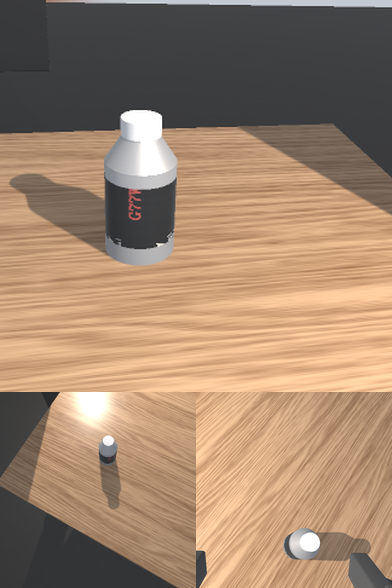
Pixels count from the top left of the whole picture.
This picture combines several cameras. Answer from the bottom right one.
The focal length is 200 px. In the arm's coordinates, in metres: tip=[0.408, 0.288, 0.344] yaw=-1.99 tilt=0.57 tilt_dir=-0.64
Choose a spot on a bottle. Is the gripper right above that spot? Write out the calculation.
Bottle: pixel (302, 544)
Spot straight below the gripper: (255, 559)
Offset right in the image ≈ 0.069 m
Offset up in the image ≈ 0.024 m
Image right, in the arm's axes = (cos(yaw), sin(yaw)) = (cos(-1.99), sin(-1.99)) = (-0.407, -0.913)
Image up, in the arm's axes = (-sin(yaw), cos(yaw)) = (0.913, -0.407)
Move = offset right × image right + offset up × image up = 0.069 × (-0.407, -0.913) + 0.024 × (0.913, -0.407) = (-0.006, -0.073) m
Target = tip + move = (0.408, 0.288) + (-0.006, -0.073) = (0.402, 0.215) m
Length of the move = √((-0.006)² + (-0.073)²) = 0.073 m
Lined up (within 0.02 m)? 0.073 ≥ 0.02, so no
